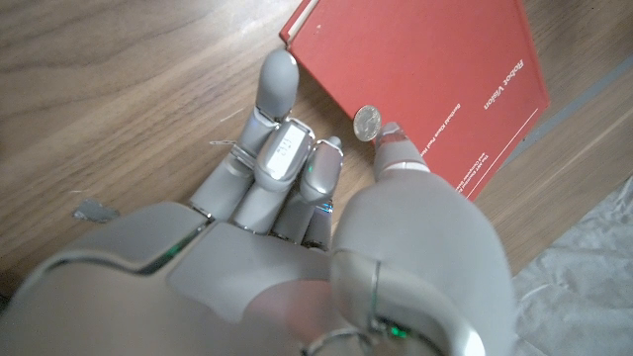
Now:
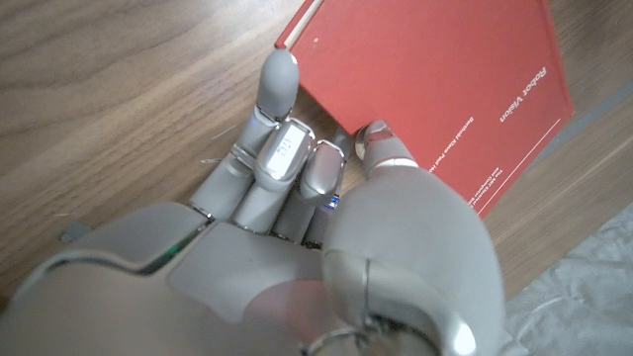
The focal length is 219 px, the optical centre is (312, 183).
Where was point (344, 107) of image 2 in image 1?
[344, 89]
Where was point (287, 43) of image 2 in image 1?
[291, 31]
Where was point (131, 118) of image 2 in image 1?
[145, 98]
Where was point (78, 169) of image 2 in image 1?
[94, 147]
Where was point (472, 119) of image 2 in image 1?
[459, 105]
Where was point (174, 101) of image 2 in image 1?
[186, 84]
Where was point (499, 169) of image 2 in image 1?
[485, 154]
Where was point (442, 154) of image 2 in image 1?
[433, 138]
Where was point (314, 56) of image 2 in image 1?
[317, 41]
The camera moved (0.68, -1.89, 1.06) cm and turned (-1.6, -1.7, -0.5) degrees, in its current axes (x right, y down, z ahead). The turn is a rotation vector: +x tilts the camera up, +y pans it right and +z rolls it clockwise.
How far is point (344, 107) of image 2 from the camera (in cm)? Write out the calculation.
Same point in image 1: (344, 89)
Lens distortion: small, but non-square pixels can throw off triangulation
Estimated depth ≈ 13.5 cm
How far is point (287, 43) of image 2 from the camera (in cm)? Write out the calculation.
Same point in image 1: (291, 31)
Lens distortion: small, but non-square pixels can throw off triangulation
Estimated depth ≈ 14.3 cm
